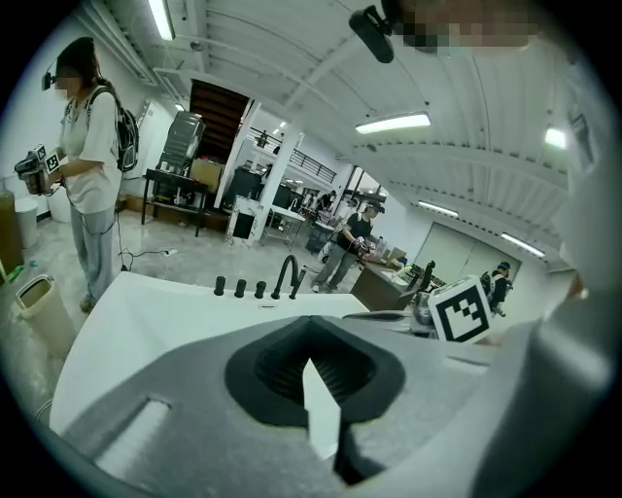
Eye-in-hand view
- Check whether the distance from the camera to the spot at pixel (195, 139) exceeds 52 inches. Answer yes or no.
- Yes.
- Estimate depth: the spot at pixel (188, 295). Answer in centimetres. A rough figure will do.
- About 51 centimetres.
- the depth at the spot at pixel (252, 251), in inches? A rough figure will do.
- About 96 inches.
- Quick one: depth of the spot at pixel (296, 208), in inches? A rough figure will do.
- About 132 inches.
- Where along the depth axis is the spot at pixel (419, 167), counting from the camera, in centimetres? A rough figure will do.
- About 255 centimetres.
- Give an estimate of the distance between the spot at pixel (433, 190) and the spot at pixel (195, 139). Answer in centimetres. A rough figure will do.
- About 552 centimetres.
